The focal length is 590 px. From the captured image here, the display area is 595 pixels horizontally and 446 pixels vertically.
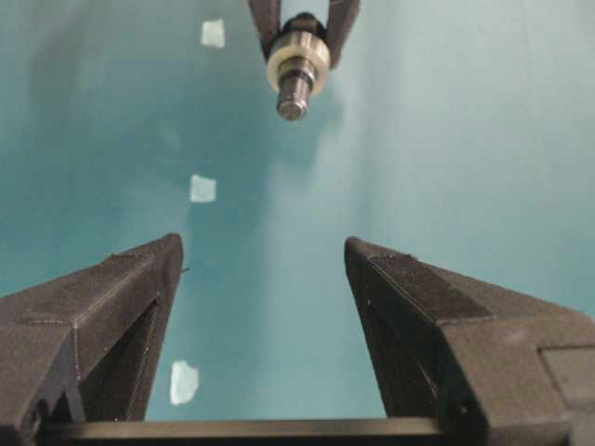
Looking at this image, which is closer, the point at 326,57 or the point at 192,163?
the point at 326,57

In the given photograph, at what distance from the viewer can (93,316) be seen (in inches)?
3.53

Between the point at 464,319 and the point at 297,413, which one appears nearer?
the point at 464,319

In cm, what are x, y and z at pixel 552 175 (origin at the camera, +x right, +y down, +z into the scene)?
(14.2, -2.4, 31.4)

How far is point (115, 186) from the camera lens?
0.271 m

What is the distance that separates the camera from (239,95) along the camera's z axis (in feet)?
0.979

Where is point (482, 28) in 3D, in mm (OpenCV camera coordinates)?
(113, -111, 341)

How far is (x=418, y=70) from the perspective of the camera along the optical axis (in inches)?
12.70

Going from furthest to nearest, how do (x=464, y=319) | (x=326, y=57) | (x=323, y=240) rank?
(x=323, y=240)
(x=326, y=57)
(x=464, y=319)

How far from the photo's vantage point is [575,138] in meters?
0.324

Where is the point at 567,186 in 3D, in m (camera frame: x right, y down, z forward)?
(0.149, -0.018, 0.313)

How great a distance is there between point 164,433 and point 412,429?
3.0 centimetres

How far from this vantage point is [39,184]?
0.872ft

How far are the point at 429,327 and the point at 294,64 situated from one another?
0.491 ft

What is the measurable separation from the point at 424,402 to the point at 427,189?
20.2 cm

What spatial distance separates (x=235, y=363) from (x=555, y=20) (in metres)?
0.277

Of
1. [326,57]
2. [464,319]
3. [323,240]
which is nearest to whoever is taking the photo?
[464,319]

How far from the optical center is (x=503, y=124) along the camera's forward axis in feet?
1.047

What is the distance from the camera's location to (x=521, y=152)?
31.5 centimetres

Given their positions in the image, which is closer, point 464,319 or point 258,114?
point 464,319

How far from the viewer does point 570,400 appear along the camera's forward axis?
6.9 cm
